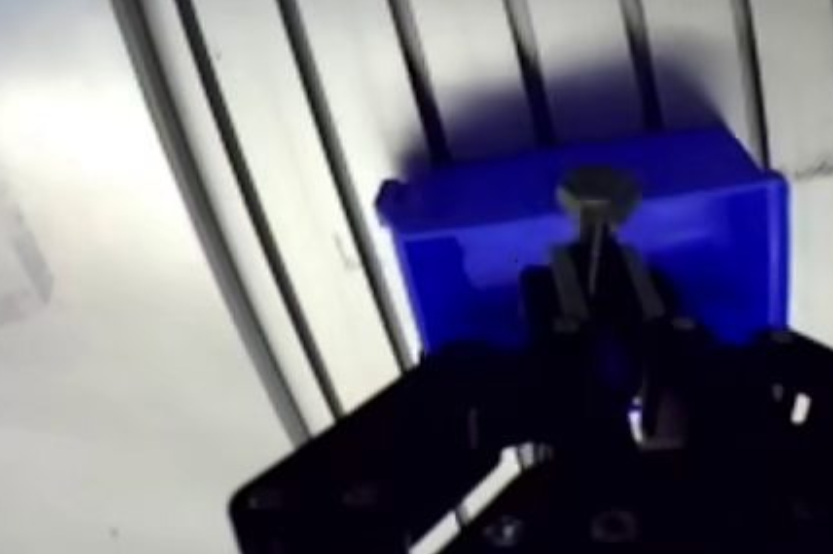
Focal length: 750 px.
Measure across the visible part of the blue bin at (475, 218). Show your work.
Real span ≈ 16.6 cm
Edge pixels: (395, 244), (786, 232)
Span in pixels = √((786 − 395)² + (244 − 232)²) = 391 px
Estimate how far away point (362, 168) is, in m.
0.35
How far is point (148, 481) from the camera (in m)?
0.45
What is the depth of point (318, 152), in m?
0.35
